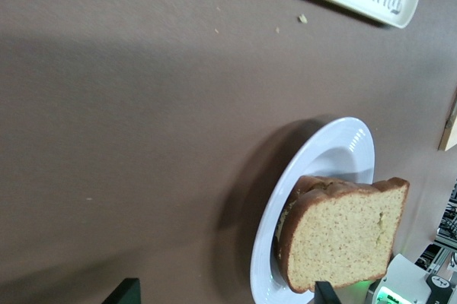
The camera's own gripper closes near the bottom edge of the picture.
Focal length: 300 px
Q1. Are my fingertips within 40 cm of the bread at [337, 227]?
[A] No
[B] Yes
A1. [B]

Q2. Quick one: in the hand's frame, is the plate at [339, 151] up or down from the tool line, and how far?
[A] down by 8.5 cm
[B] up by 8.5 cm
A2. [B]

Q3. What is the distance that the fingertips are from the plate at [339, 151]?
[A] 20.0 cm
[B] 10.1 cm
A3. [A]

